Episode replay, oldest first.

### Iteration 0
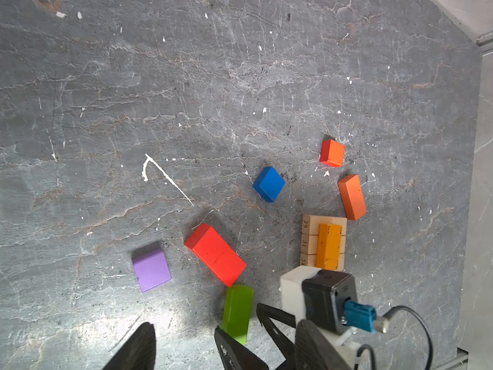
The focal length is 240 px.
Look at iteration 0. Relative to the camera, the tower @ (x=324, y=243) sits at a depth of 318 mm.

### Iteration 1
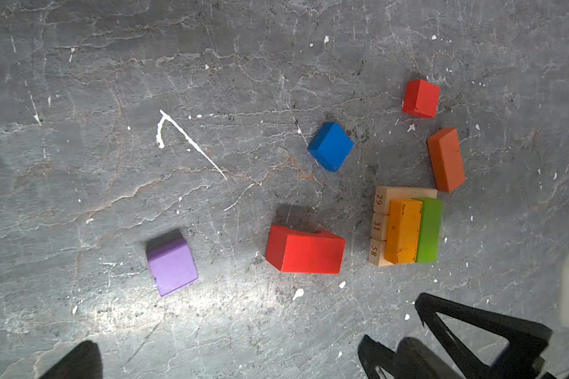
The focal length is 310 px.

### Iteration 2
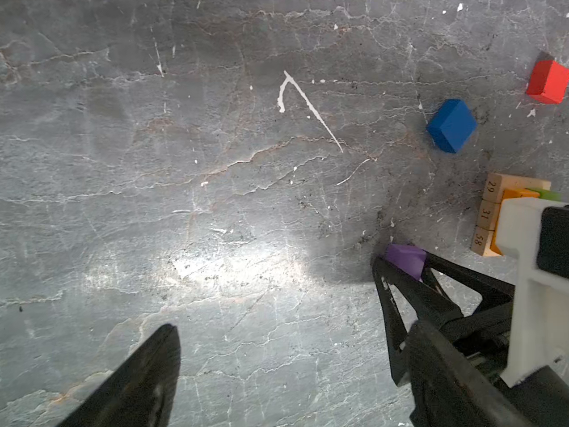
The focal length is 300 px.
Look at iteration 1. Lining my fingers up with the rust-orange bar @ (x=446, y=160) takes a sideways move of 215 mm right.
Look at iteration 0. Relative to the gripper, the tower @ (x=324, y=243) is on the right.
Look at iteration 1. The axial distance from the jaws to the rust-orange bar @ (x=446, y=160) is 246 mm.
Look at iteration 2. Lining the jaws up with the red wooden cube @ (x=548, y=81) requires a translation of 232 mm right and 34 mm up.
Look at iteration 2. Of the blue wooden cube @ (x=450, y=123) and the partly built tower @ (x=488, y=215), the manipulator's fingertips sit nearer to the blue wooden cube.
